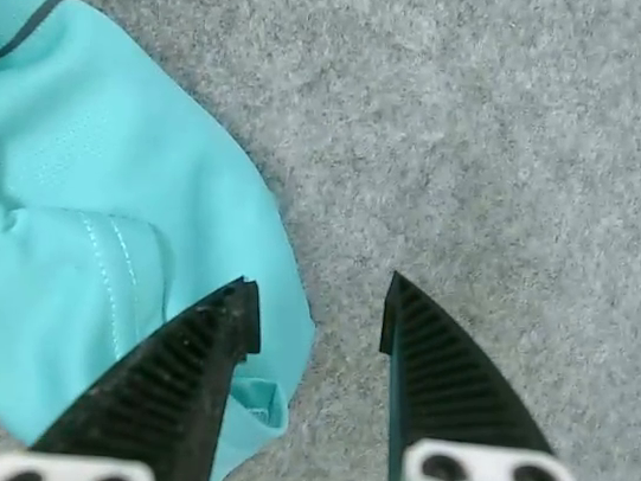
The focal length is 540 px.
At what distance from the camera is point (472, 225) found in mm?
223

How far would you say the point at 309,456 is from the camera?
215 millimetres

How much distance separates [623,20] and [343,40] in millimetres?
128

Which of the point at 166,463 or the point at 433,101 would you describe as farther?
the point at 433,101

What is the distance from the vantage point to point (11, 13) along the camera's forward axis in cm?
14.2

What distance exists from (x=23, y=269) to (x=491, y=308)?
0.582 ft

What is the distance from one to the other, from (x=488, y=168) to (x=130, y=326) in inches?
5.92

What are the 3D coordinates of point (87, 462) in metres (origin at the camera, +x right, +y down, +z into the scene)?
(-0.034, 0.032, 0.077)

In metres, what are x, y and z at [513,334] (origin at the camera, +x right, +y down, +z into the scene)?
(0.083, 0.040, 0.238)

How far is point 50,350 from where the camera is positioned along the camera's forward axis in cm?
14.5

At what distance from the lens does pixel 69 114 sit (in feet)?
0.49

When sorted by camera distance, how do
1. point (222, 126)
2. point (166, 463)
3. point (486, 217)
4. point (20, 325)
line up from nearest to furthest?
point (166, 463) → point (20, 325) → point (222, 126) → point (486, 217)

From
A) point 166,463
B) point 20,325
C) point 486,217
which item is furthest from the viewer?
point 486,217

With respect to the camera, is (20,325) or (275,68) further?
(275,68)

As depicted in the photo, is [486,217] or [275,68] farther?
[486,217]

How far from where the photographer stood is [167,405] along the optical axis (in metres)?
0.09

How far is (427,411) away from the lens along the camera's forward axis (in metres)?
0.09

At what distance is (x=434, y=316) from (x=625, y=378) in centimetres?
19.4

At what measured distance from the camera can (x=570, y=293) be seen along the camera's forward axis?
9.62 inches

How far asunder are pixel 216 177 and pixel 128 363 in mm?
77

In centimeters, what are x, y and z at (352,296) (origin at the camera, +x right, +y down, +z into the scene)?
(1.2, 2.2, 21.1)

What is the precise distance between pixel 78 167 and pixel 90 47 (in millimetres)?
34

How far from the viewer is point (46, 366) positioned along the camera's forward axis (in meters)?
0.14
